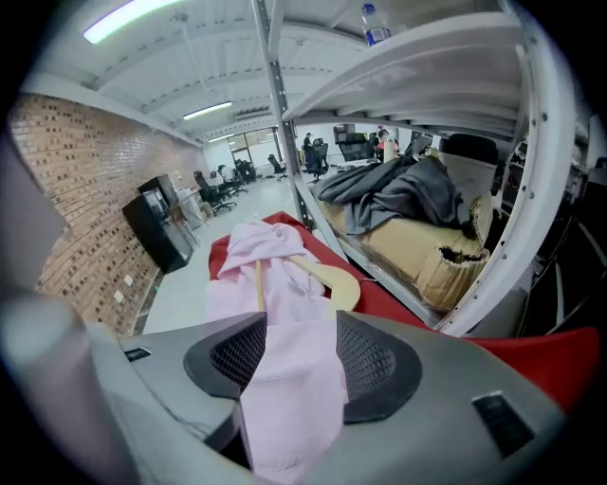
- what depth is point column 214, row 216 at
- 3.53 m
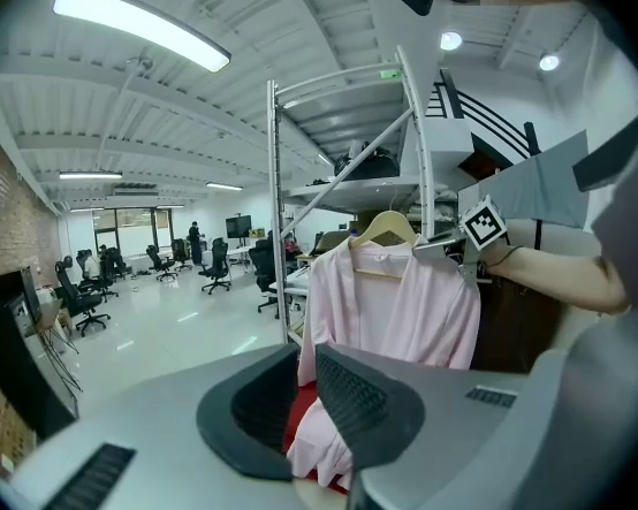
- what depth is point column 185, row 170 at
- 3.62 m
